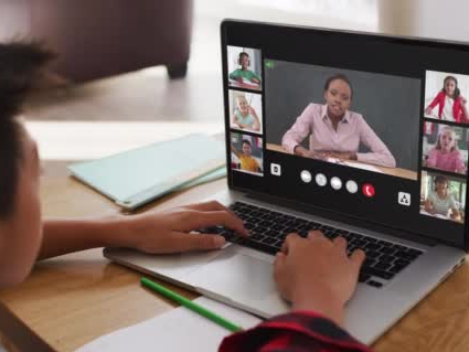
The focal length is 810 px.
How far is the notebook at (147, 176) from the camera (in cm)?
122.8
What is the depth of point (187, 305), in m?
0.855
